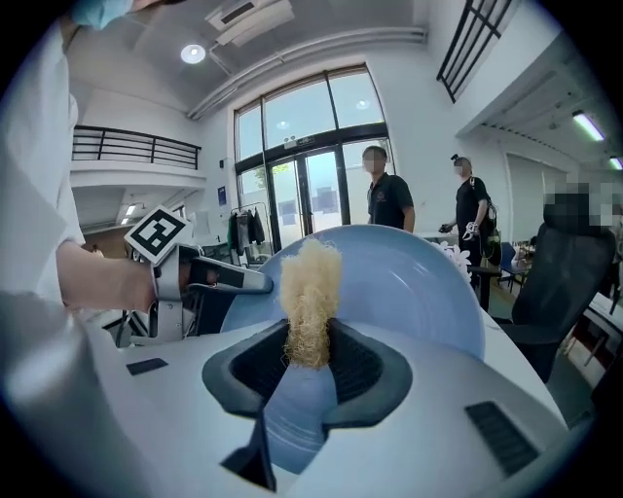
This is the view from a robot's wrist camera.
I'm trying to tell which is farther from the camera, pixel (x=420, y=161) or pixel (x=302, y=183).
Pixel (x=302, y=183)

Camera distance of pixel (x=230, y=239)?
Roughly 3.01 m

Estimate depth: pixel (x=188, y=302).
Roughly 0.14 m

